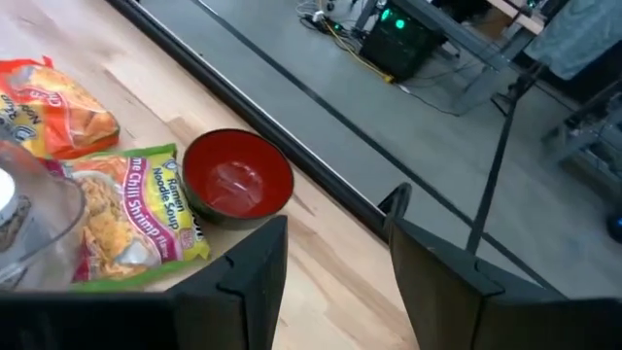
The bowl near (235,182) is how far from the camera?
0.349 m

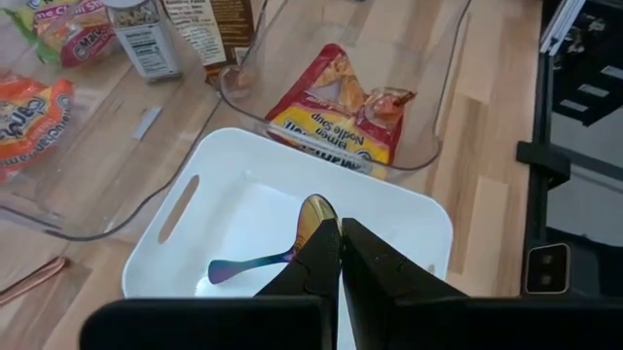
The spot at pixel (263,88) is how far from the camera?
0.360 m

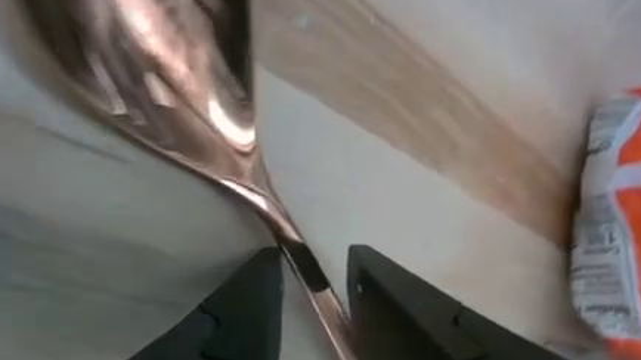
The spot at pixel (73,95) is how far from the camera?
0.070 m

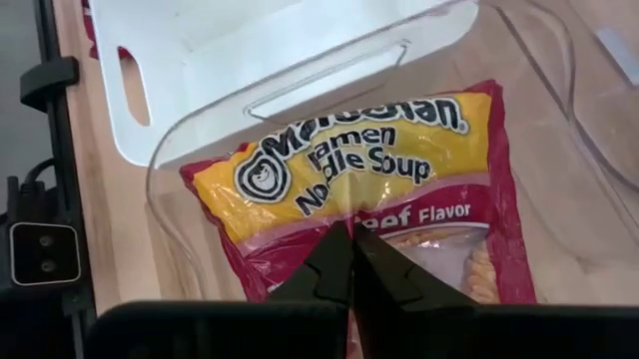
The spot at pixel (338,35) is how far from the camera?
0.248 m

